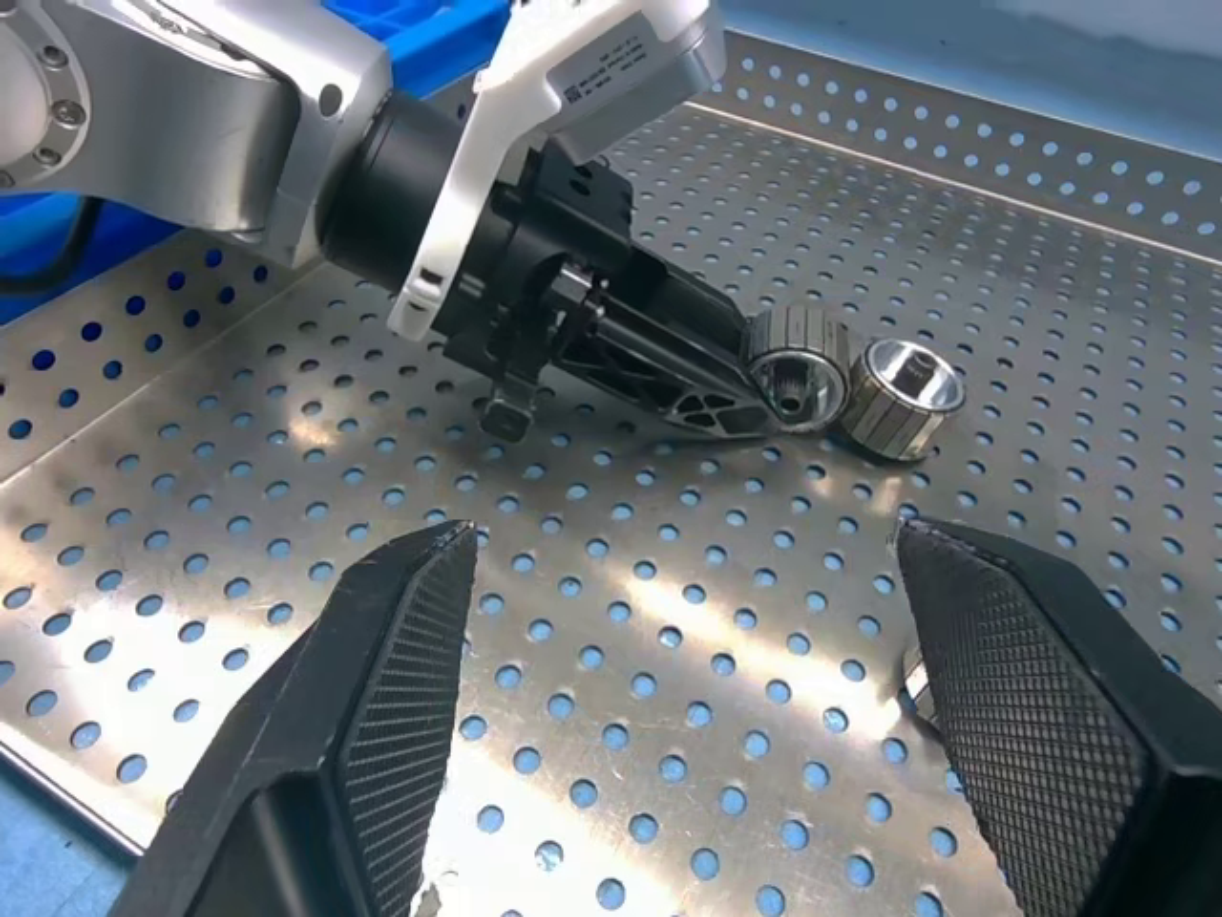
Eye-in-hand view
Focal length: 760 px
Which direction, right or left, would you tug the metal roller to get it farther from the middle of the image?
Right.
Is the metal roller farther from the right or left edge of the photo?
Left.
